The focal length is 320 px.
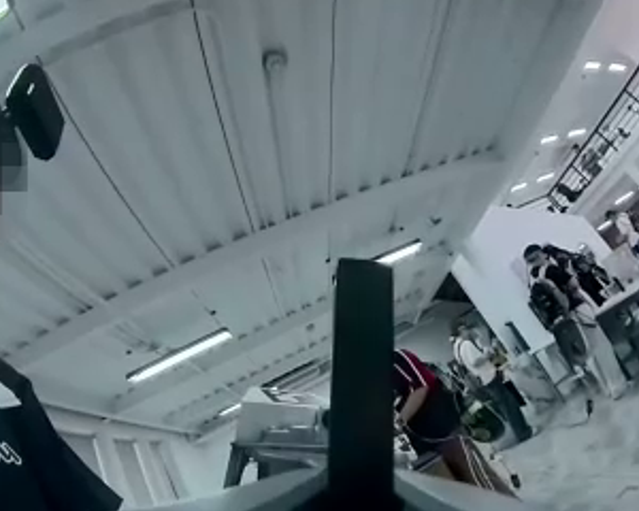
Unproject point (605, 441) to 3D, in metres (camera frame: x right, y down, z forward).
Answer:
(2.038, 1.261, 1.512)

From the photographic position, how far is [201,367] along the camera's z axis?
12.552 ft

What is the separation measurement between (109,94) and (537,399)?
4.993 meters

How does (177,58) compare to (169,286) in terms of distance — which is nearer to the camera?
(177,58)

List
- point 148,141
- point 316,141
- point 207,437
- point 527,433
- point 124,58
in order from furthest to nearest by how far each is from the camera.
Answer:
point 207,437 → point 527,433 → point 316,141 → point 148,141 → point 124,58

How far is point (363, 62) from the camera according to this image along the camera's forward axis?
6.307ft

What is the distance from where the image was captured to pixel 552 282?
247.1cm

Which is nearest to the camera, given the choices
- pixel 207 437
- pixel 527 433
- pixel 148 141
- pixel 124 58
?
pixel 124 58

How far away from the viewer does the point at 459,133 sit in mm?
2854

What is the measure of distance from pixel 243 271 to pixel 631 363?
12.905ft

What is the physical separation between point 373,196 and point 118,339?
2.701 meters

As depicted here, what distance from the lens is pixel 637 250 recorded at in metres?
2.782

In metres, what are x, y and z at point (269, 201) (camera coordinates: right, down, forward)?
(-0.381, -0.416, 2.484)

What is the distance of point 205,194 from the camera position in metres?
2.169

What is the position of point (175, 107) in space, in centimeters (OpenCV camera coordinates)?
(-76.9, -80.3, 165.1)

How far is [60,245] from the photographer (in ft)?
6.021

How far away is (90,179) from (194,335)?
83.83 inches

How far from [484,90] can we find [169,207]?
2.693 m

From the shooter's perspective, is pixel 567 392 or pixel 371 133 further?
pixel 567 392

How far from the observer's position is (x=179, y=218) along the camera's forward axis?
2199mm

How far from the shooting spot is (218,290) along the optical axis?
299.2cm

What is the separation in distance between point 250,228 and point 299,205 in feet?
1.441

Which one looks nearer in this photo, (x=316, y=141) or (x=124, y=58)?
(x=124, y=58)
